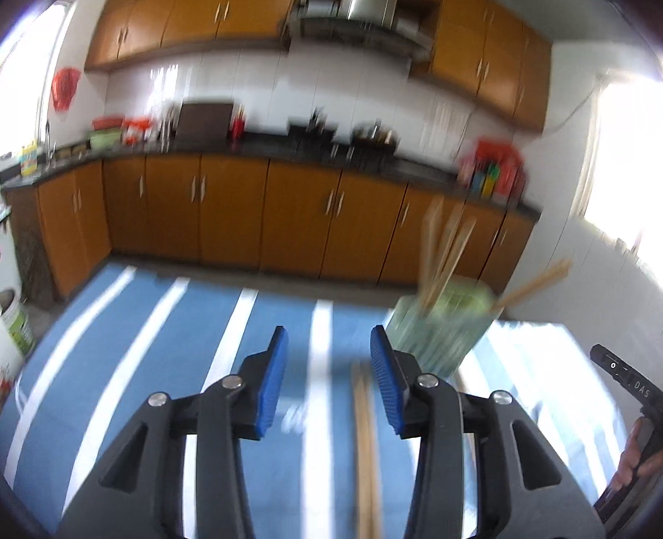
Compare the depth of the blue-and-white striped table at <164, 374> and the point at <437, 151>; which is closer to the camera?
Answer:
The blue-and-white striped table at <164, 374>.
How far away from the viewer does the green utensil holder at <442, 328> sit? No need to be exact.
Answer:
0.27 metres.
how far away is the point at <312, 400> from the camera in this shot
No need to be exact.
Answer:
0.28 metres.
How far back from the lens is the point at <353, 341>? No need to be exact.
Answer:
0.38 metres.
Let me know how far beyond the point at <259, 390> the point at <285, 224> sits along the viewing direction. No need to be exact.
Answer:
1.28 metres.
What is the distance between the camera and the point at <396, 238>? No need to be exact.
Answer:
1.46 metres.
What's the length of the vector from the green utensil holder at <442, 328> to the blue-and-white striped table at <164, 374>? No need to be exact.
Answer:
0.34 metres.
